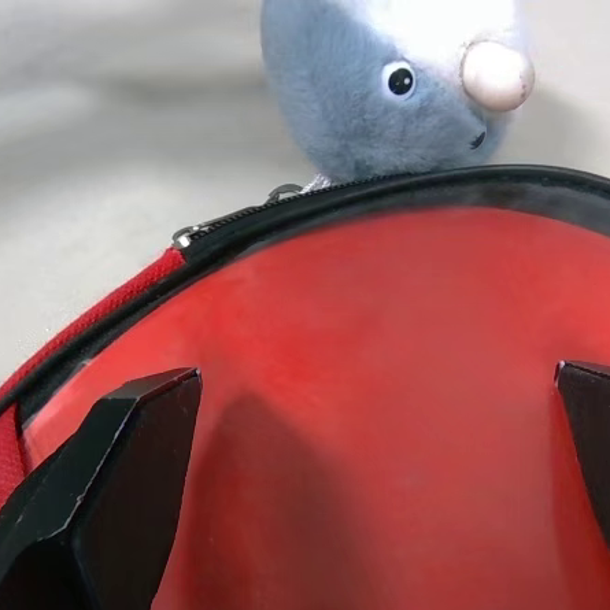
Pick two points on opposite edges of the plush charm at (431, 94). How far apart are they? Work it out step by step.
True size: about 6.7 cm
Endpoints: (274, 94), (529, 94)
Size in pixels = 529 - 274 = 255 px
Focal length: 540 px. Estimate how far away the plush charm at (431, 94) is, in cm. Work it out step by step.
Depth = focal length * true size / size in pixels = 540 * 6.7 / 255 = 14.2 cm
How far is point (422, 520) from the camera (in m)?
0.095
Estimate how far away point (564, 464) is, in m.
0.098
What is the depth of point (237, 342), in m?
0.116
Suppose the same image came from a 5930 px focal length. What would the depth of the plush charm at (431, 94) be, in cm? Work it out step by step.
Depth = focal length * true size / size in pixels = 5930 * 6.7 / 255 = 155.8 cm
